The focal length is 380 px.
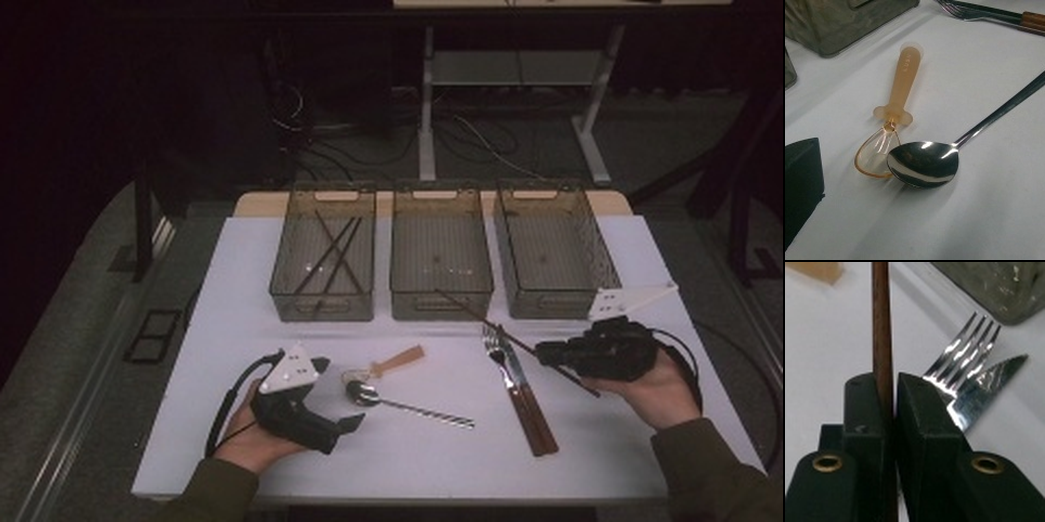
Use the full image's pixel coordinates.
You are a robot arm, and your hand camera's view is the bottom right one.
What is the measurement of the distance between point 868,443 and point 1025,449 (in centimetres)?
13.4

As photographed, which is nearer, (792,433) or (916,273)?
(792,433)

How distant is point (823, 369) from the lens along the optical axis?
0.711ft

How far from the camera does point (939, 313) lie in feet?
0.78

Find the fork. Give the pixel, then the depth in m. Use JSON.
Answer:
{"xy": [963, 349], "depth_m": 0.215}

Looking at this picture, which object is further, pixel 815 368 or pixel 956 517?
pixel 815 368

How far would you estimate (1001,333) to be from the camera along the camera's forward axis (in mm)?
228

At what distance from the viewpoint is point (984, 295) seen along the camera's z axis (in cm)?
22.8

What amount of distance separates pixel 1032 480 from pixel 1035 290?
0.324ft

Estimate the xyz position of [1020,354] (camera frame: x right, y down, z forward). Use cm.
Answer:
(5.7, -2.1, 22.0)

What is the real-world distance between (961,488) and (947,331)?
170mm

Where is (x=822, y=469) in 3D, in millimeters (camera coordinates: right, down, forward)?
(-17, 14, 66)

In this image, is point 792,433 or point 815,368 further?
point 815,368

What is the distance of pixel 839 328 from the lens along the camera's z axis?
0.765 feet

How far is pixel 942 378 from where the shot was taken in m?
0.21

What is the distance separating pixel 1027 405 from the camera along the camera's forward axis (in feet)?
0.67

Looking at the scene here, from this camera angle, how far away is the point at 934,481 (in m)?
0.08

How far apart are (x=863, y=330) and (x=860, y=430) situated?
165 mm
